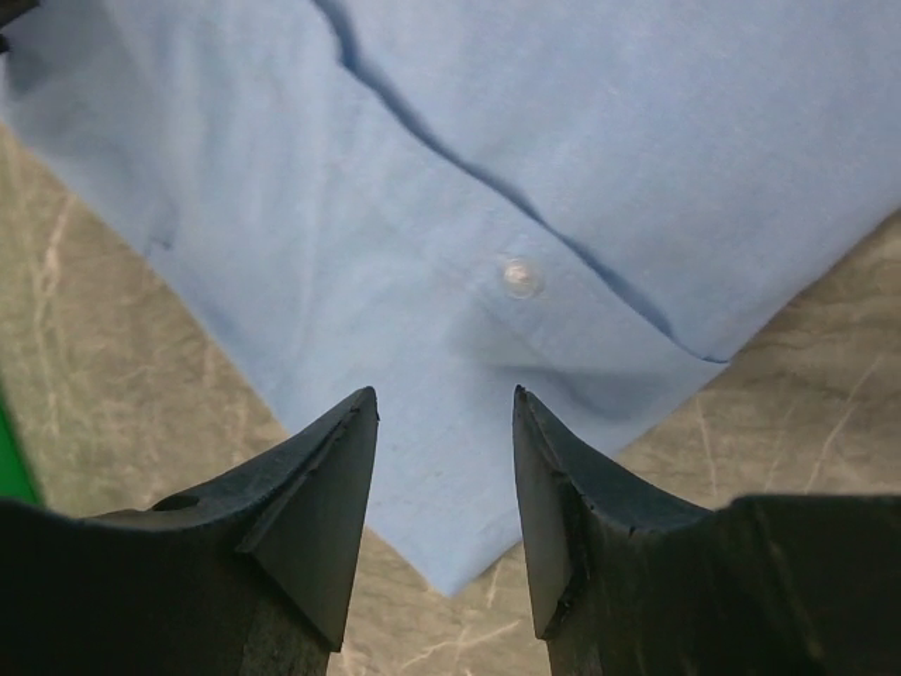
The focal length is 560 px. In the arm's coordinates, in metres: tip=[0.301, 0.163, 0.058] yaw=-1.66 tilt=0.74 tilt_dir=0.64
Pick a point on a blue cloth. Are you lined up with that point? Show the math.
Blue cloth: pixel (332, 169)
Spot straight below the gripper: (513, 354)
Error right in the picture ≈ -0.061 m
Error up in the picture ≈ 0.058 m
Picture right, in the arm's axes = (cos(yaw), sin(yaw)) = (cos(-1.66), sin(-1.66)) = (-0.089, -0.996)
Picture up, in the arm's axes = (-sin(yaw), cos(yaw)) = (0.996, -0.089)
Move = error right × picture right + error up × picture up = -0.061 × (-0.089, -0.996) + 0.058 × (0.996, -0.089) = (0.063, 0.056) m
Target = tip + move = (0.301, 0.163) + (0.063, 0.056) = (0.364, 0.219) m
Length of the move = √(0.063² + 0.056²) = 0.084 m
Lined up (within 0.02 m)? 0.084 ≥ 0.02, so no
